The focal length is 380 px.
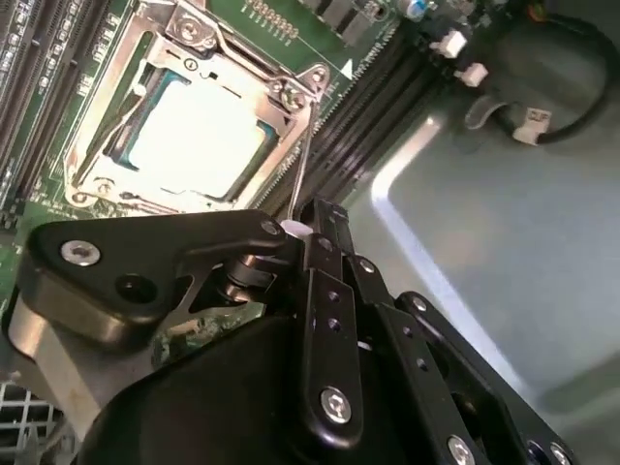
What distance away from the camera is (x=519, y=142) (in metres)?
0.16

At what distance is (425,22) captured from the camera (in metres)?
0.14

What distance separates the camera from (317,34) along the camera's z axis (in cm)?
14.2

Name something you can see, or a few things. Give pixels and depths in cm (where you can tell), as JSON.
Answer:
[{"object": "thin wire locking lever", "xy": [302, 160]}, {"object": "cpu cover", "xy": [232, 73], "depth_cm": 13.6}]

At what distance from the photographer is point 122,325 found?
0.06 m

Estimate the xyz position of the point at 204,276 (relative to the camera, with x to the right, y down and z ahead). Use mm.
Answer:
(-25, 11, 93)

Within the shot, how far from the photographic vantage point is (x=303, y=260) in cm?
10.5

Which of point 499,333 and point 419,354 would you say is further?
point 499,333

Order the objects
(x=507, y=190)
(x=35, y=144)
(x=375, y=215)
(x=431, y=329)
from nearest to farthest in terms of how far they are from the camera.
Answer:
(x=431, y=329) < (x=35, y=144) < (x=507, y=190) < (x=375, y=215)

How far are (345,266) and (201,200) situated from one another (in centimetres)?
8.3

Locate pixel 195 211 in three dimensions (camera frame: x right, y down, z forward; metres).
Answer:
(-0.051, -0.009, 0.173)

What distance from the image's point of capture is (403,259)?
17.9 centimetres

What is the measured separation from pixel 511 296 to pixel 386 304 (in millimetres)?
67

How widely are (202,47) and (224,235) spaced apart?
72 millimetres

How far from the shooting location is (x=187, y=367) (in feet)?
0.21

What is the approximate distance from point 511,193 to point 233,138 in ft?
0.37

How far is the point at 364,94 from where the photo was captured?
0.17m
